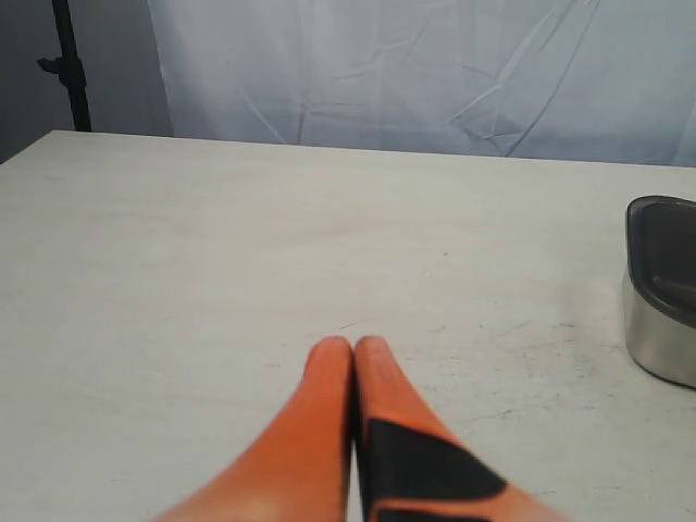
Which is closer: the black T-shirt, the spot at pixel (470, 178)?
I'd need a view that shows the black T-shirt, and this one doesn't.
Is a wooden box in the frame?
No.
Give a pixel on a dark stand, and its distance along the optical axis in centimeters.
(70, 65), 72.1 cm
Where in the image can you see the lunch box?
(658, 342)
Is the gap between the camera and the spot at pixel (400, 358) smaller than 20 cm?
No.
